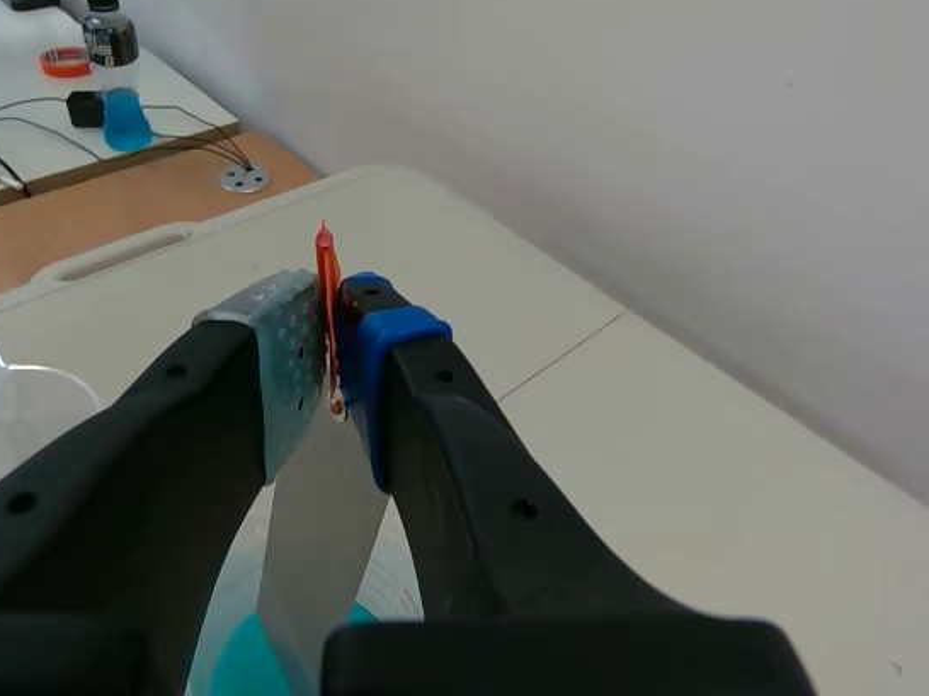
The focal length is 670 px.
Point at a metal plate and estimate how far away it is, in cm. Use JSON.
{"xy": [245, 181], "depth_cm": 97.4}
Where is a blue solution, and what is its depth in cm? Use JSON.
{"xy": [130, 133], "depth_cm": 99.0}
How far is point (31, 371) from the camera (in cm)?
30.8
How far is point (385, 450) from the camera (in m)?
0.105
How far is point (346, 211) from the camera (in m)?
0.569
